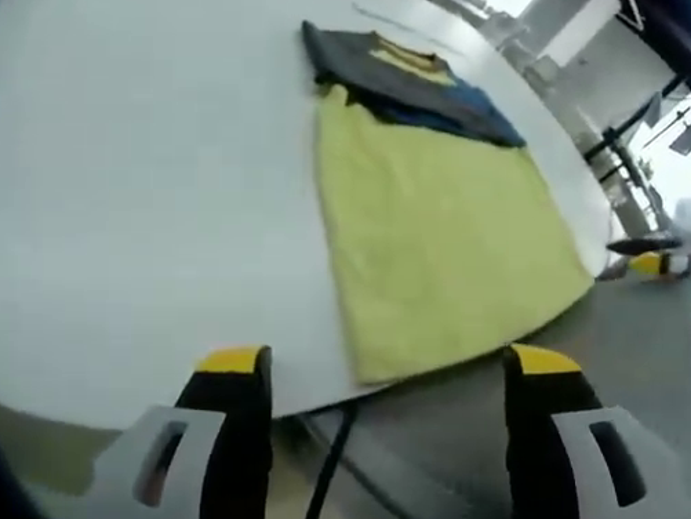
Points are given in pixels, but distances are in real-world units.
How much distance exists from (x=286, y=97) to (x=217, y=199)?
121mm

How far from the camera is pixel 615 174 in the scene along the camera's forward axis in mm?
1333

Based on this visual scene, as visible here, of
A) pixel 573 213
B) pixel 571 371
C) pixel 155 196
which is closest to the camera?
pixel 571 371

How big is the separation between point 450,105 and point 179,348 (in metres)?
0.380

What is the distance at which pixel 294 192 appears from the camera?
184 millimetres

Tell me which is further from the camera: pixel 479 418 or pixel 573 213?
pixel 573 213

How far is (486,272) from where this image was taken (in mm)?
222

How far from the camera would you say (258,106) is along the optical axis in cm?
20.3

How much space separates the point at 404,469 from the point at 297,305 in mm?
113

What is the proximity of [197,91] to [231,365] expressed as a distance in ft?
0.678

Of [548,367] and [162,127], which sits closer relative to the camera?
[548,367]

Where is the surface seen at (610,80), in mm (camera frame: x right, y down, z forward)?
(3964, -2637, 2399)

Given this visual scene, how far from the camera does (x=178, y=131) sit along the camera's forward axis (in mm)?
165

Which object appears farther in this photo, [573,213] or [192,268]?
[573,213]

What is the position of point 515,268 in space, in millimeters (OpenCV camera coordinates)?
(157, 12, 242)

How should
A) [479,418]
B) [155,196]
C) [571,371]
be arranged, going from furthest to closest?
[479,418] > [155,196] > [571,371]

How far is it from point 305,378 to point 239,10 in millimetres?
418

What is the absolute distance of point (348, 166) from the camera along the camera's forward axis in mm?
207

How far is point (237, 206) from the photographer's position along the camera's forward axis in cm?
16.4

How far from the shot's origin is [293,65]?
24.4cm

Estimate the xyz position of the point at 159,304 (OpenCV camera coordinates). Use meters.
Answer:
(-0.094, 0.025, 0.124)

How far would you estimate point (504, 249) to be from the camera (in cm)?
24.5

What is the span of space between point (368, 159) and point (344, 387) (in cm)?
16.3
